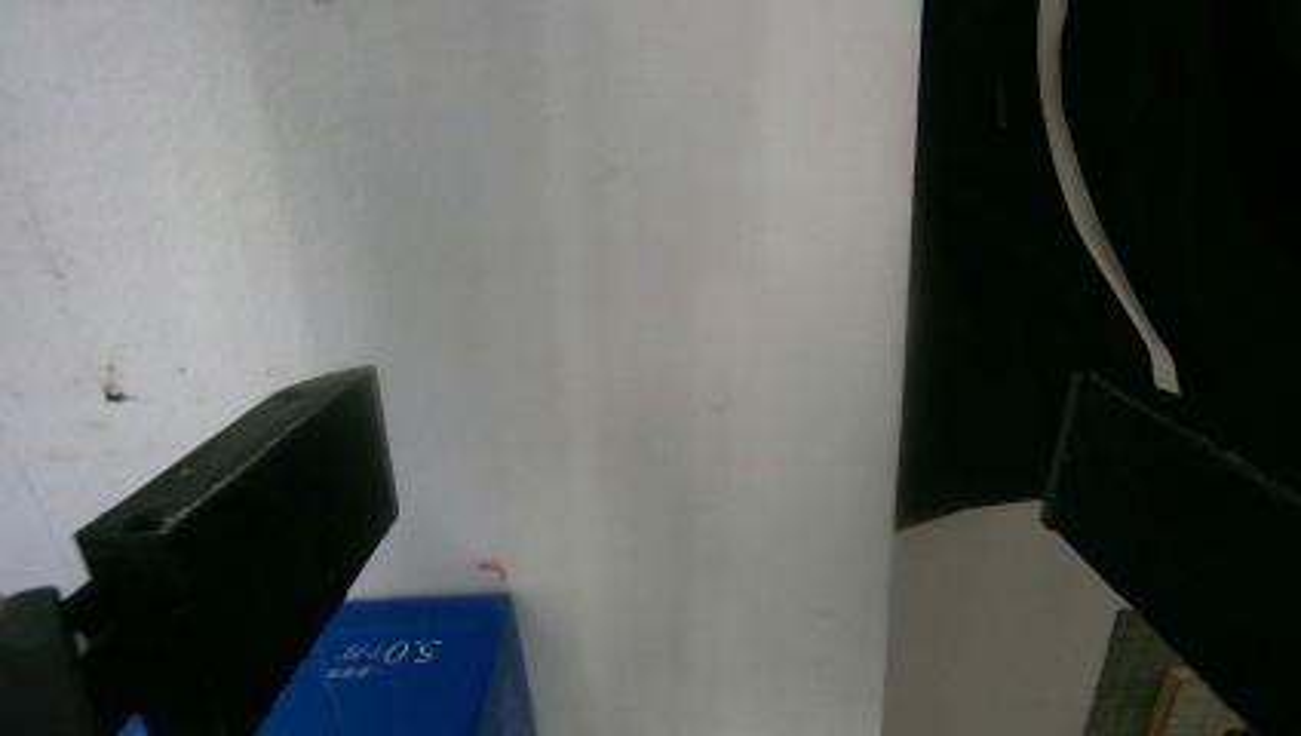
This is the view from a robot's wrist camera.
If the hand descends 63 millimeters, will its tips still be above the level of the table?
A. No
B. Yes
B.
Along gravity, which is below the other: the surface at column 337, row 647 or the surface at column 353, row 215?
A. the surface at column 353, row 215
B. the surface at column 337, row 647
A.
